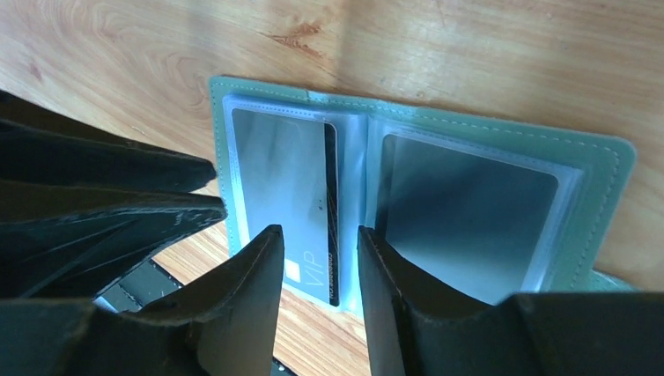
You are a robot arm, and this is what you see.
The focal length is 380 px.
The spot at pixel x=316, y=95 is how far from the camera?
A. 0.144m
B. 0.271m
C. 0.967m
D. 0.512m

A

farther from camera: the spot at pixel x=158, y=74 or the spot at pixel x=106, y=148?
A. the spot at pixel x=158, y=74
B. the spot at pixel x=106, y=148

A

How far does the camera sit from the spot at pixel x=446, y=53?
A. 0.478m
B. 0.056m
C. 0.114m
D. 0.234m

C

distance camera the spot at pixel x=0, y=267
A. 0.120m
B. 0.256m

A

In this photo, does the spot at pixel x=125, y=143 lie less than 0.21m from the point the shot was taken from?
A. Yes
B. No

A

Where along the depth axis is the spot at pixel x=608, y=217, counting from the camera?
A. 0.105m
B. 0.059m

A

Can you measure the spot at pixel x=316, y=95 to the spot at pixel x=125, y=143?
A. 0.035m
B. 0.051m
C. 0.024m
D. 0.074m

D

